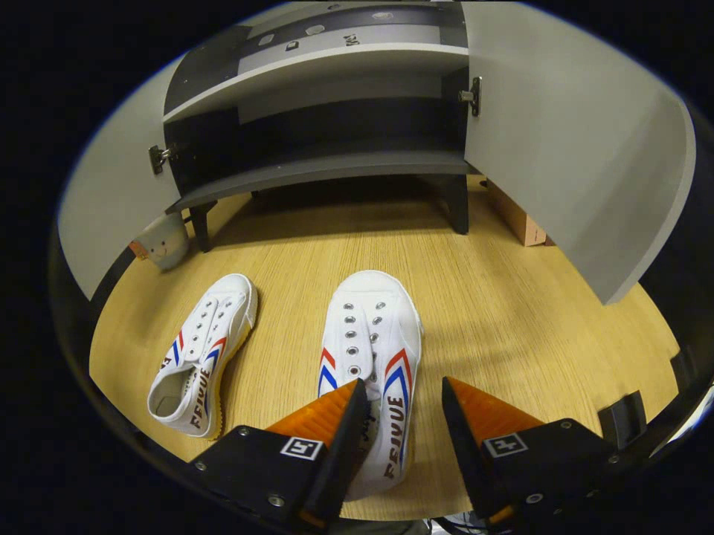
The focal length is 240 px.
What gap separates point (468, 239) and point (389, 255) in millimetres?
126

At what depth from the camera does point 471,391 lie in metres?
0.10

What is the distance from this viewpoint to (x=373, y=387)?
0.497 ft

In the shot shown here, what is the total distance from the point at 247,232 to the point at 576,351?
0.56 metres

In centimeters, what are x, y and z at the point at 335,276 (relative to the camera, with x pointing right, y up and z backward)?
(-2.8, -1.3, -30.7)

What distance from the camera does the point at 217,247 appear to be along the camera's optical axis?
412 mm

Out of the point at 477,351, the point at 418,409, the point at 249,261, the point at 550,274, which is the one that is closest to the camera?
the point at 418,409

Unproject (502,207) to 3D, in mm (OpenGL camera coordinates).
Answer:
(258, 128, -358)

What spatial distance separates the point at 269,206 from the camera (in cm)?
50.7

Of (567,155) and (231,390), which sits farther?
(231,390)

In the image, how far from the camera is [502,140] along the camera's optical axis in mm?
153

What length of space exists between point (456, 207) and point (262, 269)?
0.31 m

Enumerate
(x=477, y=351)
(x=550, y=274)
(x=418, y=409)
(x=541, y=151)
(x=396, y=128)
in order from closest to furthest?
(x=541, y=151)
(x=418, y=409)
(x=477, y=351)
(x=550, y=274)
(x=396, y=128)

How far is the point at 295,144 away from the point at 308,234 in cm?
27.1

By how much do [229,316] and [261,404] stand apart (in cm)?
11.0

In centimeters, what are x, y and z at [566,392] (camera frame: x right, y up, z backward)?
(19.9, -14.4, -13.0)

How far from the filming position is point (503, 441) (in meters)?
0.05

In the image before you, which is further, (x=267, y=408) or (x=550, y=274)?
(x=550, y=274)

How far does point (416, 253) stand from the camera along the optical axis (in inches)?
12.65

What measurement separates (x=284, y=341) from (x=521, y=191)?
28.2cm

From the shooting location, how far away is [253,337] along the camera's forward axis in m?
0.25

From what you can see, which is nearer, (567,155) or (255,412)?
(567,155)

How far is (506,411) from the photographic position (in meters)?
0.08
